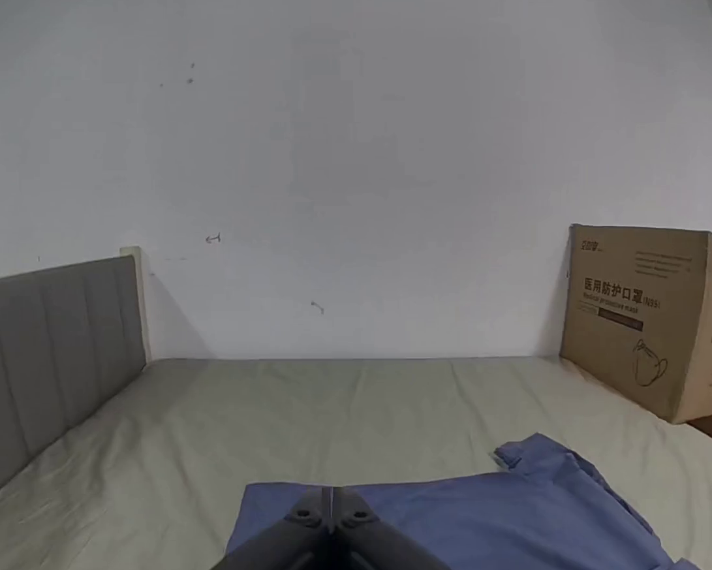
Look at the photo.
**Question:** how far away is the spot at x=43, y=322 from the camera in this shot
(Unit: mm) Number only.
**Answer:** 581

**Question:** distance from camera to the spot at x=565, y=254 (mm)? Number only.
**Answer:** 1255

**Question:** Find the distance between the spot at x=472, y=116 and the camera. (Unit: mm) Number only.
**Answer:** 1155

